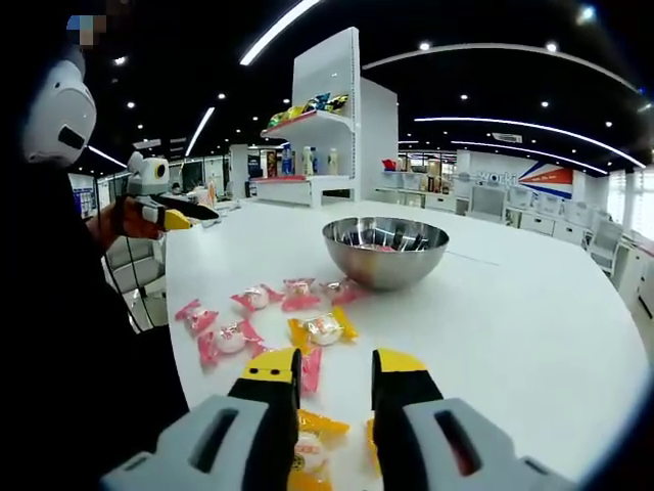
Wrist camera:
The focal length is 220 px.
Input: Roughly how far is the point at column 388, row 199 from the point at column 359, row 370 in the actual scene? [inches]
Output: Roughly 118 inches.
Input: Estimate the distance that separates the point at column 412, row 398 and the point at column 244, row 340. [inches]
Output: It comes to 8 inches.
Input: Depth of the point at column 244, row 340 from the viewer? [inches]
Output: Its depth is about 8 inches.
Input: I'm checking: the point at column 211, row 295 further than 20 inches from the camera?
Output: no
